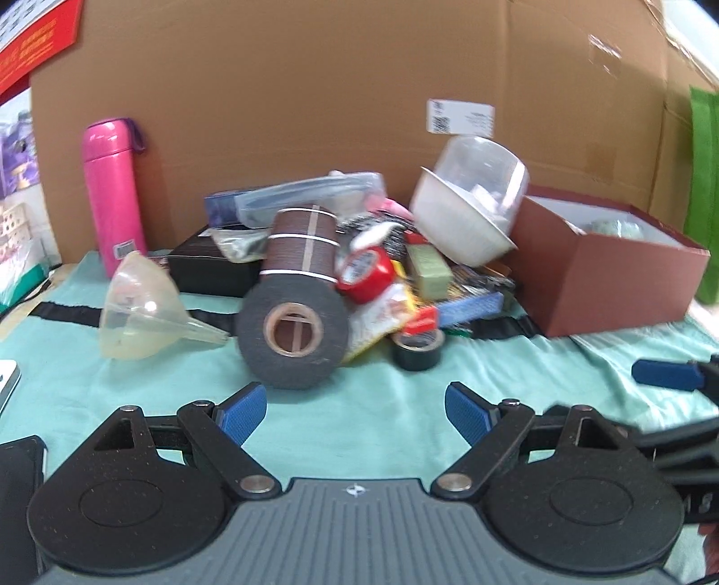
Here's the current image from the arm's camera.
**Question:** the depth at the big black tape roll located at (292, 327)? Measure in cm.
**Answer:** 22.7 cm

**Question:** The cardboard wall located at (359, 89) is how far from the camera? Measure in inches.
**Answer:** 12.3 in

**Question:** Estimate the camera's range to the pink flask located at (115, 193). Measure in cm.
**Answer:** 30.4 cm

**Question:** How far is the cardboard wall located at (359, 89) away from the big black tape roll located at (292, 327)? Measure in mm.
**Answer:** 269 mm

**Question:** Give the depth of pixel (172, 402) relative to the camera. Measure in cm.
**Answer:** 19.9 cm

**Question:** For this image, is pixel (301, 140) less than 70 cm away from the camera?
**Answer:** yes

